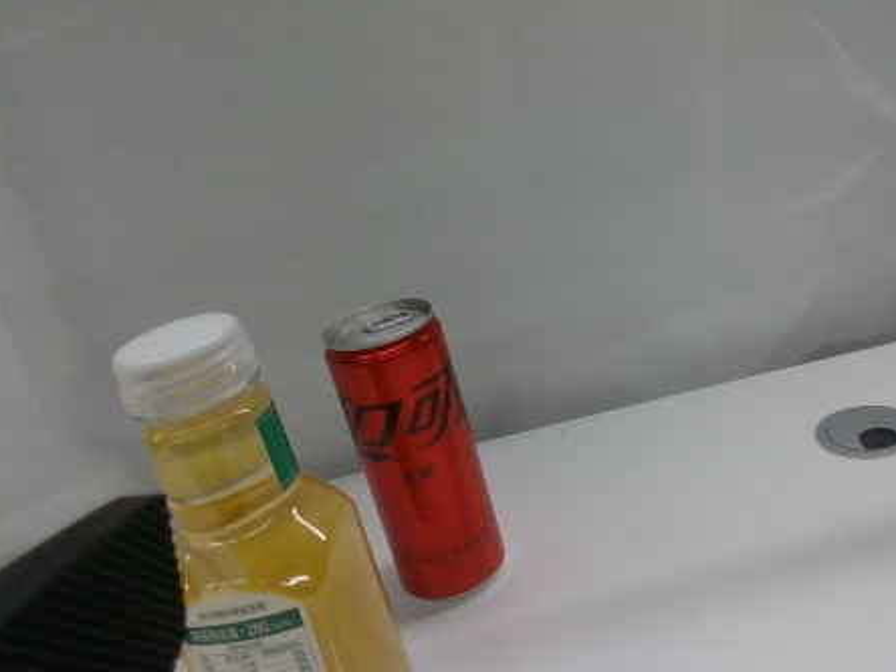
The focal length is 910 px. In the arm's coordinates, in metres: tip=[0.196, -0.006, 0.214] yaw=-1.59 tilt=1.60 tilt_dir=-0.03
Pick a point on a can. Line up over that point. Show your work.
Can: at (412, 446)
Where the gripper would land: below the image
Offset right in the image ≈ -0.084 m
Offset up in the image ≈ 0.283 m
Image right, in the arm's axes = (cos(yaw), sin(yaw)) = (cos(-1.59), sin(-1.59)) = (-0.019, -1.000)
Image up, in the arm's axes = (-sin(yaw), cos(yaw)) = (1.000, -0.019)
Move = offset right · image right + offset up · image up = -0.084 · (-0.019, -1.000) + 0.283 · (1.000, -0.019) = (0.285, 0.079) m
New position = tip + move = (0.196, -0.006) + (0.285, 0.079) = (0.481, 0.073) m
Length of the move = √(0.285² + 0.079²) = 0.296 m
Lined up before moving (within 0.02 m)? 0.296 ≥ 0.02, so no
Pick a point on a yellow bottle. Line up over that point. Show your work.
Yellow bottle: at (257, 531)
Where the gripper would land: below the image
Offset right in the image ≈ -0.107 m
Offset up in the image ≈ 0.148 m
Image right, in the arm's axes = (cos(yaw), sin(yaw)) = (cos(-1.59), sin(-1.59)) = (-0.019, -1.000)
Image up, in the arm's axes = (-sin(yaw), cos(yaw)) = (1.000, -0.019)
Move = offset right · image right + offset up · image up = -0.107 · (-0.019, -1.000) + 0.148 · (1.000, -0.019) = (0.150, 0.104) m
New position = tip + move = (0.196, -0.006) + (0.150, 0.104) = (0.346, 0.098) m
Length of the move = √(0.150² + 0.104²) = 0.183 m
Lined up before moving (within 0.02 m)? 0.183 ≥ 0.02, so no
